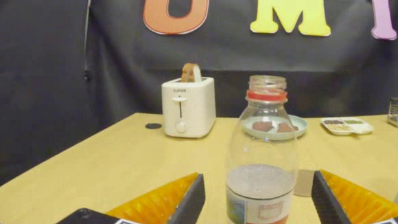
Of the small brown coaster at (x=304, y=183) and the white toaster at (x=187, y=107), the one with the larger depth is the white toaster.
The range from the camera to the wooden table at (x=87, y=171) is 16.0 in.
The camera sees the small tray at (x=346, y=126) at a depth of 21.5 in.
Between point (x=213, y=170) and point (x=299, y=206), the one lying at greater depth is point (x=213, y=170).
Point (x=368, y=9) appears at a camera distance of 25.8 in.
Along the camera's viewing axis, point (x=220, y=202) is 12.1 in out.
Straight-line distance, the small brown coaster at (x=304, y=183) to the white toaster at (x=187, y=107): 13.5 in.
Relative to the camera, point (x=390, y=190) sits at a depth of 9.7 in.
